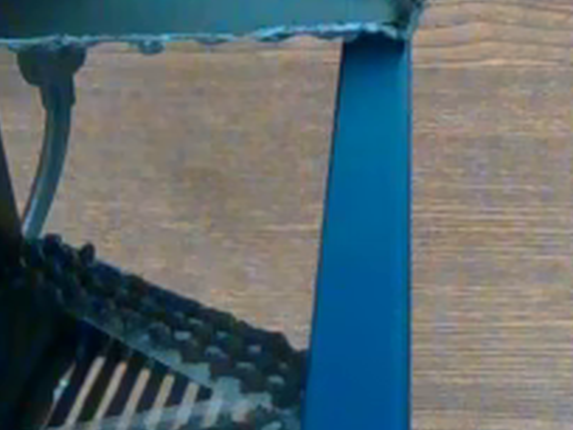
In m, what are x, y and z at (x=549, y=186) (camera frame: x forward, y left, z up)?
(0.322, -0.095, 0.010)

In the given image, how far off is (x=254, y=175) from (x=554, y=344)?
12.4 cm

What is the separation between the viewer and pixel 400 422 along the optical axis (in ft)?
0.255

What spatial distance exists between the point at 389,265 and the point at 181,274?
257 millimetres

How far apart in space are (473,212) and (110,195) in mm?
135

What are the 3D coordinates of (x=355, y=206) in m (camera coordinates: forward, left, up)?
(0.092, -0.007, 0.001)

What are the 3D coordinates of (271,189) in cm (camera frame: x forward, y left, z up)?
(34.0, 0.5, 1.0)

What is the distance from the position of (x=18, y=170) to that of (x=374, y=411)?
0.991ft

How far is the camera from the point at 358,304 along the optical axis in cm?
8.5

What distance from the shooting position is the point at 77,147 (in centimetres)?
35.6

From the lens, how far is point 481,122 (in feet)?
1.084

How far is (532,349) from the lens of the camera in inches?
12.32

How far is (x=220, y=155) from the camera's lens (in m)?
0.346

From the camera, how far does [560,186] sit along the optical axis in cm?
32.1

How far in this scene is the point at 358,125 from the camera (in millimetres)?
98

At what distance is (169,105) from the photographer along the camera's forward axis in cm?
35.3
